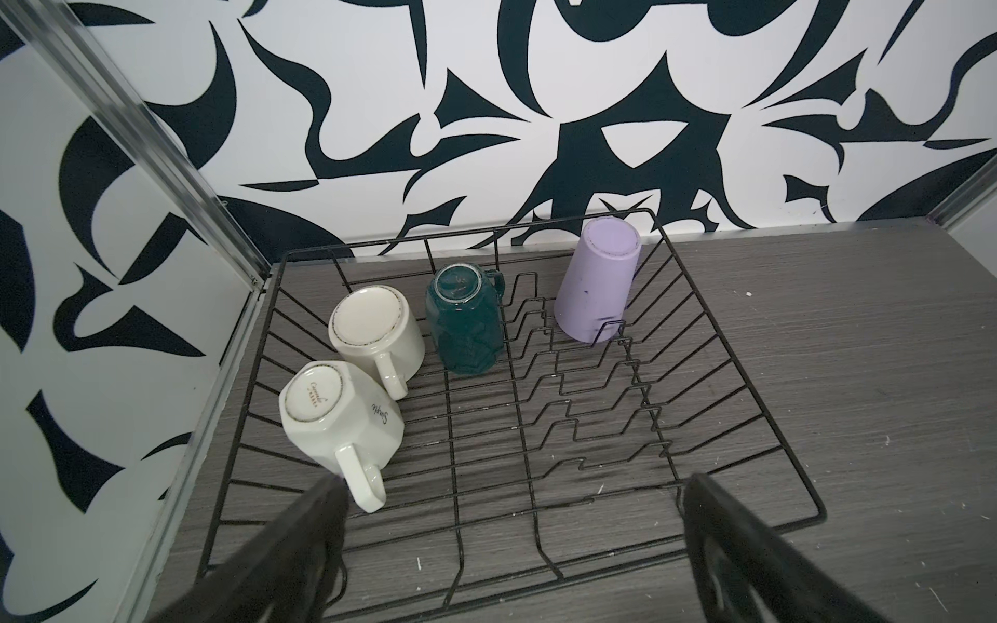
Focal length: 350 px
Scanning the image like a line of Arabic text, which would you come to first, the round cream mug or the lilac tumbler?
A. the round cream mug
B. the lilac tumbler
Answer: B
After img = np.fliplr(img), which side of the round cream mug is the lilac tumbler on, right or left?
A. right
B. left
Answer: B
